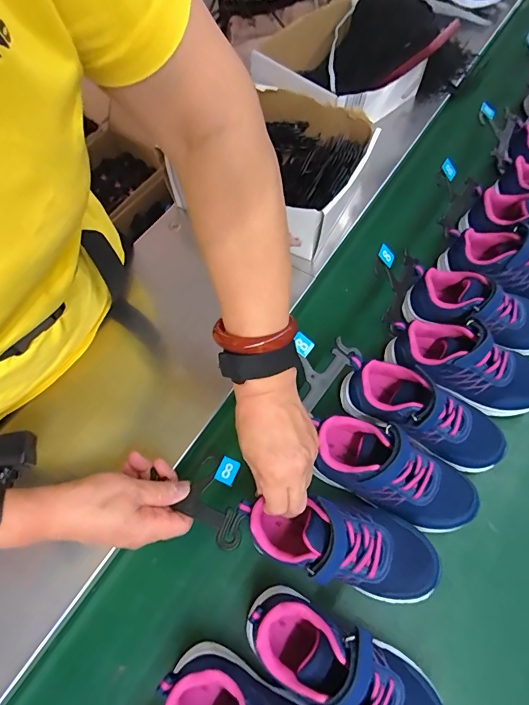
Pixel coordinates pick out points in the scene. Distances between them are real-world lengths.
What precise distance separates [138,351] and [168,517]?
25.9 centimetres

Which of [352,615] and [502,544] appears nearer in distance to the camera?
[352,615]

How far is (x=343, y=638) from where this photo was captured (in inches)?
12.31

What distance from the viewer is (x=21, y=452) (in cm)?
33.3

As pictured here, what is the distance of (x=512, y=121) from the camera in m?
0.577

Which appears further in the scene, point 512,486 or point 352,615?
point 512,486

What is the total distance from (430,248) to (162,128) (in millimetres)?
422

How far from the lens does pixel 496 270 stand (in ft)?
1.594

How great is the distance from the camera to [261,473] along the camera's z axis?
1.078ft

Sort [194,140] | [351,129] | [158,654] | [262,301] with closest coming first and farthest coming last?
1. [194,140]
2. [262,301]
3. [158,654]
4. [351,129]

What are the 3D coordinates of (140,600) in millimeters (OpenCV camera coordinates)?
(-121, 240, 390)

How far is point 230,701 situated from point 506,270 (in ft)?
1.714

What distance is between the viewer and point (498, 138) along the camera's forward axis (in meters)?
0.559

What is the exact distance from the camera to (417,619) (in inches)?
14.97

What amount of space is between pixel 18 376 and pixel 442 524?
16.19 inches

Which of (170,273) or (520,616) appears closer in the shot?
(520,616)

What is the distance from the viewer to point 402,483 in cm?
37.6

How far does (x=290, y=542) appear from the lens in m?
0.387

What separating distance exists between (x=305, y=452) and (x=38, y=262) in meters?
0.235

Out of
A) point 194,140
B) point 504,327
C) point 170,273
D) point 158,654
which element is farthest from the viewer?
point 170,273

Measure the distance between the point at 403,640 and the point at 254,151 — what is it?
43.1cm

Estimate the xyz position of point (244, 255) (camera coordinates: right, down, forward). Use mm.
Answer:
(-15, -70, 293)

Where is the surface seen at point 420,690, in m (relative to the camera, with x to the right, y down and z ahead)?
(0.123, 0.266, 0.317)
